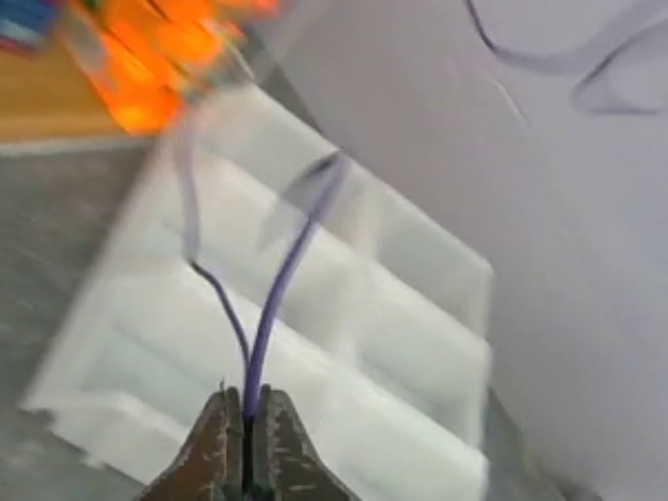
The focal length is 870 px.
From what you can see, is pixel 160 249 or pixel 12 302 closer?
pixel 12 302

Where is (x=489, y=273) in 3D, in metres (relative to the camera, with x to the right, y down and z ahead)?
(0.145, 0.023, 0.836)

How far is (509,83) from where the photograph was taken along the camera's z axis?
866 millimetres

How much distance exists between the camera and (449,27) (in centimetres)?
89.4

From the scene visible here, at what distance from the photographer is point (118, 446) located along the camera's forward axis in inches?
20.16

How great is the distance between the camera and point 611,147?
817mm

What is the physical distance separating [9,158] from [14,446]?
23.2 centimetres

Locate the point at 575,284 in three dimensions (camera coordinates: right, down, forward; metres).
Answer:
(0.231, 0.034, 0.857)

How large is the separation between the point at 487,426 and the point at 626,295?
177 millimetres

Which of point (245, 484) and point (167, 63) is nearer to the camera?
point (245, 484)

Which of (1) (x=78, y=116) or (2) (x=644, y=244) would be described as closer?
(1) (x=78, y=116)

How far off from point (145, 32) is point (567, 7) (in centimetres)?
38.6

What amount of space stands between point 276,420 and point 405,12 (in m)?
0.84

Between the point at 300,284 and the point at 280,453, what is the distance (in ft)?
1.96

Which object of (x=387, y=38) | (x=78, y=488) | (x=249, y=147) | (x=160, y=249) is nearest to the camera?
(x=78, y=488)

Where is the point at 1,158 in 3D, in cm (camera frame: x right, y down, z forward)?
(-24.6, -6.8, 62.8)

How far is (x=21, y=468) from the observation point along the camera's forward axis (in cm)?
50.1

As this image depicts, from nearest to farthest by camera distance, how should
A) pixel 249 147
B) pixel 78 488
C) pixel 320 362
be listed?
pixel 78 488 < pixel 320 362 < pixel 249 147

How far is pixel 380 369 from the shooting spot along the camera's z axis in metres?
0.76

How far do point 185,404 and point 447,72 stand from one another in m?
0.47

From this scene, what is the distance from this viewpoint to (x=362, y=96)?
965 millimetres

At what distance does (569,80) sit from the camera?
0.83 m

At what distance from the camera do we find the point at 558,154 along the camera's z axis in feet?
2.78
